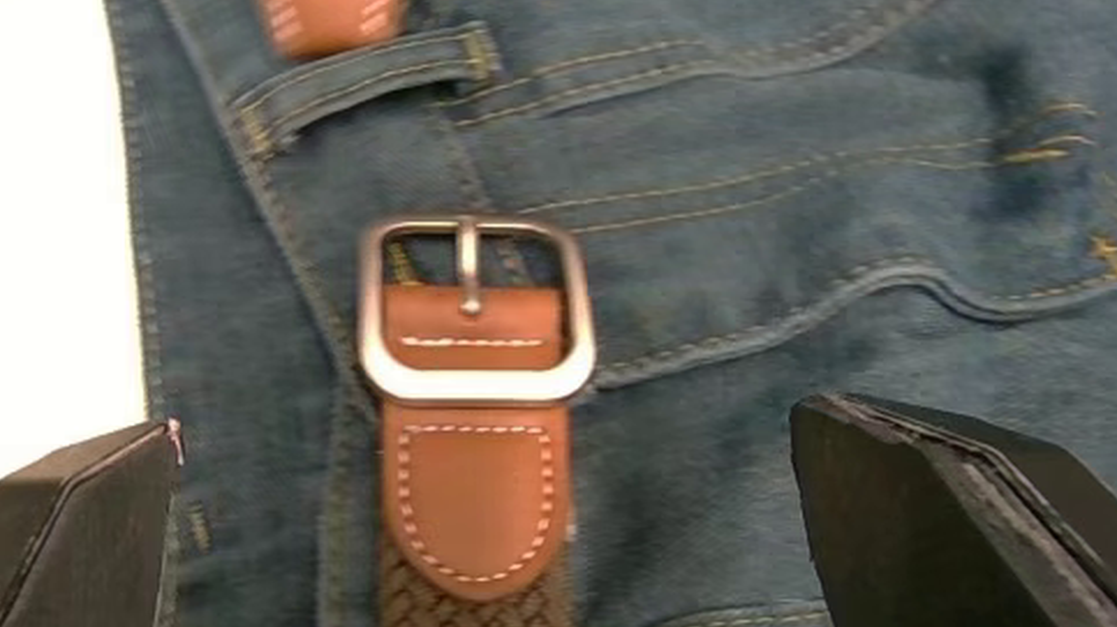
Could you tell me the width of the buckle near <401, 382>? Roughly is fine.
roughly 41mm
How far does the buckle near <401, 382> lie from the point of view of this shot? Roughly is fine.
roughly 146mm
